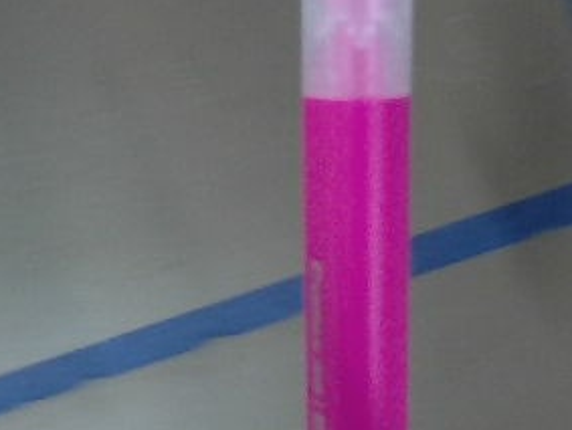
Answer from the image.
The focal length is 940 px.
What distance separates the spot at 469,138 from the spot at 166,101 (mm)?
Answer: Roughly 74 mm in a straight line.
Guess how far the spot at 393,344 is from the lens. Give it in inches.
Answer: Looks like 5.2 in.
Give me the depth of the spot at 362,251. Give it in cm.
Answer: The spot at 362,251 sits about 12.8 cm away.
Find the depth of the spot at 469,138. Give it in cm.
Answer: It's 22.8 cm away.
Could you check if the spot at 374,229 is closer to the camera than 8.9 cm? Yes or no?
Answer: No.
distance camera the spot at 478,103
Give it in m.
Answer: Somewhere near 0.226 m.
